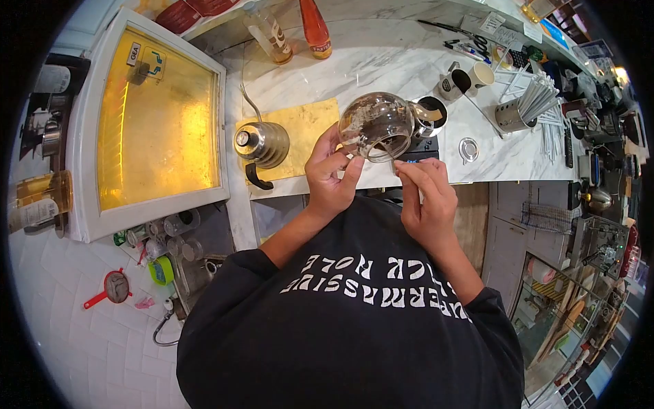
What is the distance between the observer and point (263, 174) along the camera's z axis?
0.594 meters

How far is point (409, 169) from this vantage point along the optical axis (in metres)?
0.235

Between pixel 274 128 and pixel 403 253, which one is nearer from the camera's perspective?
pixel 403 253

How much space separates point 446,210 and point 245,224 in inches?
22.36

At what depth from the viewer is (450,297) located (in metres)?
0.230

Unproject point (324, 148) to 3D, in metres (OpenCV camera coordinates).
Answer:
(-0.003, -0.083, 0.305)

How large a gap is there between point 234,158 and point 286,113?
21.1 cm

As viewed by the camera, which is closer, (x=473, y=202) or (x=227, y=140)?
(x=227, y=140)

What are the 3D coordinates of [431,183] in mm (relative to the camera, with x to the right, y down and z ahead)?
(121, -25, 223)

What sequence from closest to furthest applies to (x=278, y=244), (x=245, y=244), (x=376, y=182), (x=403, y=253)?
1. (x=403, y=253)
2. (x=278, y=244)
3. (x=376, y=182)
4. (x=245, y=244)

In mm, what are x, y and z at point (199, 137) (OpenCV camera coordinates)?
(-333, -176, 461)

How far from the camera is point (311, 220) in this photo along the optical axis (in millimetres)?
351

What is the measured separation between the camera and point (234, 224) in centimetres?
63.6

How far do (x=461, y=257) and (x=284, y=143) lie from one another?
0.494 metres

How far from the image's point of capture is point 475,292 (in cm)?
28.5

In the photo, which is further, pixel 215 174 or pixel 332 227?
pixel 215 174

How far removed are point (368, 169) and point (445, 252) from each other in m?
0.343

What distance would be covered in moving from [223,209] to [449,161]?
709 mm

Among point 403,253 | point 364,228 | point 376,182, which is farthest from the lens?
point 376,182

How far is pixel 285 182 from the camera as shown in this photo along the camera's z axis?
0.598m

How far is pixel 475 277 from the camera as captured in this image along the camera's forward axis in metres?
0.292

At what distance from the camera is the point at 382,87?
1.702ft

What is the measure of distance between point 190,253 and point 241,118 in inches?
17.79
